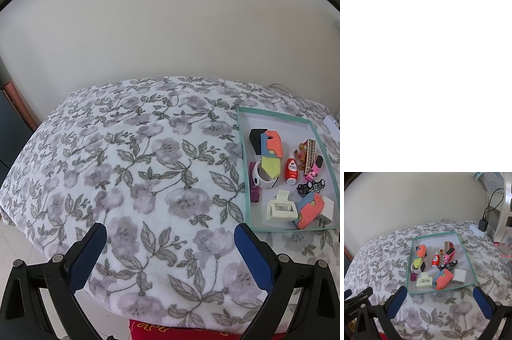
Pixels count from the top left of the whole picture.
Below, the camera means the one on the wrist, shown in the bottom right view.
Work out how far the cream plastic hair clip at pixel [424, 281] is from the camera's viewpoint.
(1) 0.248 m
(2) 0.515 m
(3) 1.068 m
(1)
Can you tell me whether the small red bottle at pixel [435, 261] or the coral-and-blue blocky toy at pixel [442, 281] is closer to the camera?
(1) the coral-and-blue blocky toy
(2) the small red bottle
(1)
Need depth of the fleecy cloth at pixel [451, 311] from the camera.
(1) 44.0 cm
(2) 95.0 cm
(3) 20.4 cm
(3)
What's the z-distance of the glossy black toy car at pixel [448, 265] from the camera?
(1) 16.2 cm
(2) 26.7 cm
(2)
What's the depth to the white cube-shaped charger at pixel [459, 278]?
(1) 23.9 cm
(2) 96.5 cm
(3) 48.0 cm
(1)
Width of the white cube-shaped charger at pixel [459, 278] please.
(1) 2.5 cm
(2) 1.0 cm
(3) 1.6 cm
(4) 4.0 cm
(4)
